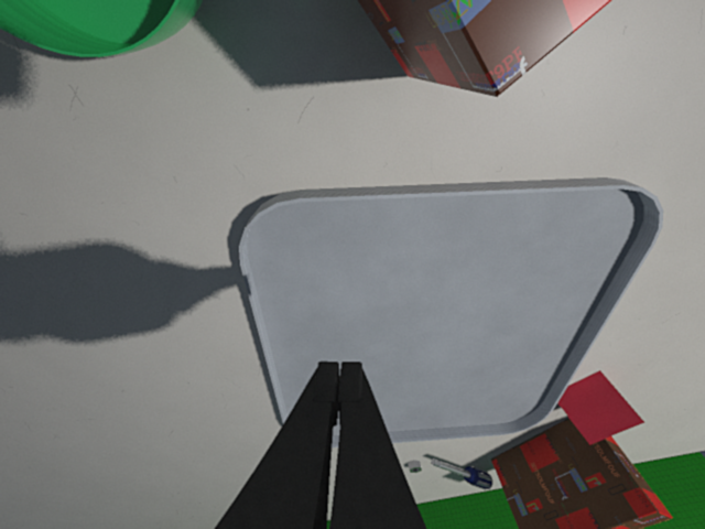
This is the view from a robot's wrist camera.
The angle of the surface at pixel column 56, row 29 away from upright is 9°.
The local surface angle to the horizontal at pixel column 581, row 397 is 47°.
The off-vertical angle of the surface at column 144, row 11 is 90°.
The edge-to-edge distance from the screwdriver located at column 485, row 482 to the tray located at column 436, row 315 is 6 centimeters.
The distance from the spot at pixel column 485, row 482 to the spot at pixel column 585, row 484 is 13 centimeters.
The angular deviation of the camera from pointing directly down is 34°.
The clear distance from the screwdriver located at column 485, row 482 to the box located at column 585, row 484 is 2 centimeters.
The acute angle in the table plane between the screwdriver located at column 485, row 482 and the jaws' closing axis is 39°.
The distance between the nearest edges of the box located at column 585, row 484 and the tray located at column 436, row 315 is 5 centimeters.
